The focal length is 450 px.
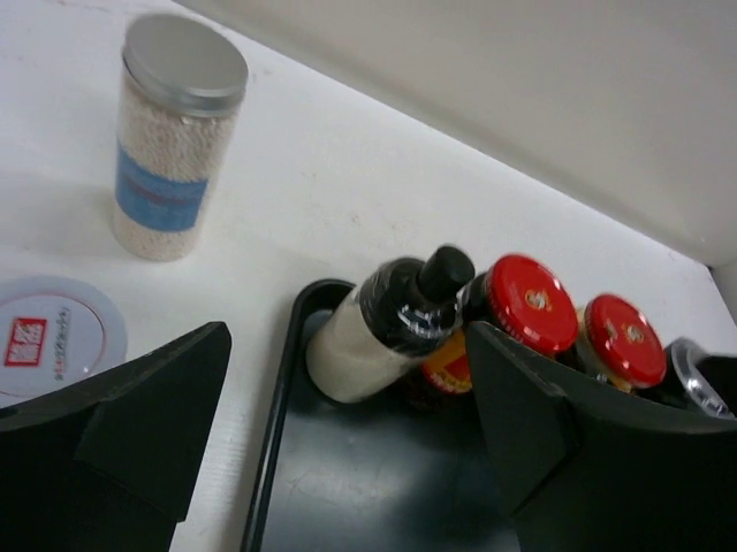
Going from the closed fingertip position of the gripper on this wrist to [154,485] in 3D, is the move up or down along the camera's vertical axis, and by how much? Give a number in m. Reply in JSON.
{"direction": "down", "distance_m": 0.029}

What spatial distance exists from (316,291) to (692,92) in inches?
21.65

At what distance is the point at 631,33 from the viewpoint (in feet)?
1.64

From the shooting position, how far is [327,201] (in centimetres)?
42.6

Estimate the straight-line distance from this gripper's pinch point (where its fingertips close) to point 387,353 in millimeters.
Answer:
117

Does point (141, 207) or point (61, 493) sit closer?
point (61, 493)

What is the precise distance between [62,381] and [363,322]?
149 millimetres

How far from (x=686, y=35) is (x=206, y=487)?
0.65 metres

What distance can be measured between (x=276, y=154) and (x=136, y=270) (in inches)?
7.15

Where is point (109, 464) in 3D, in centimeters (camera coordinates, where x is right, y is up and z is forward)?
(-4.6, -3.4, 8.3)

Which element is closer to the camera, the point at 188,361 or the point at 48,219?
the point at 188,361

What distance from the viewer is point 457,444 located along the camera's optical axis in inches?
13.93

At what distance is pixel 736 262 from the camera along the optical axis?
0.80m

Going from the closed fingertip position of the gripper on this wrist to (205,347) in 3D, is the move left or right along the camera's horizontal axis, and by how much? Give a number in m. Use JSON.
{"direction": "left", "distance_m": 0.040}

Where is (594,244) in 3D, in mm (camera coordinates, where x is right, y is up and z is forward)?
(329, 54, 626)

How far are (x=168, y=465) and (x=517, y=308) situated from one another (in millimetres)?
203

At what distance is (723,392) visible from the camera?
30.9 centimetres

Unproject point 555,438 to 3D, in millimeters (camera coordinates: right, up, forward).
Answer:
(35, -28, 81)

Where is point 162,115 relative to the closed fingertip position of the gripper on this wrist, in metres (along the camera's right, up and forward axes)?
(-0.091, 0.098, 0.067)

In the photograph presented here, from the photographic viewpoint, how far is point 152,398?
99mm

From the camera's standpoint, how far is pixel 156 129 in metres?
0.22

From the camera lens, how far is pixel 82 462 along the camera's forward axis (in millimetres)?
75

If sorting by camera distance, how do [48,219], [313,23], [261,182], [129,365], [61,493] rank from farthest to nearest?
[313,23]
[261,182]
[48,219]
[129,365]
[61,493]

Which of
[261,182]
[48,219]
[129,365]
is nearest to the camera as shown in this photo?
[129,365]

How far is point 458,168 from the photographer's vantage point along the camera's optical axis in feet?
1.84

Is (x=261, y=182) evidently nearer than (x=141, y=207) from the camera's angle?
No

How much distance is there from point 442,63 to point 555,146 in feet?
0.69
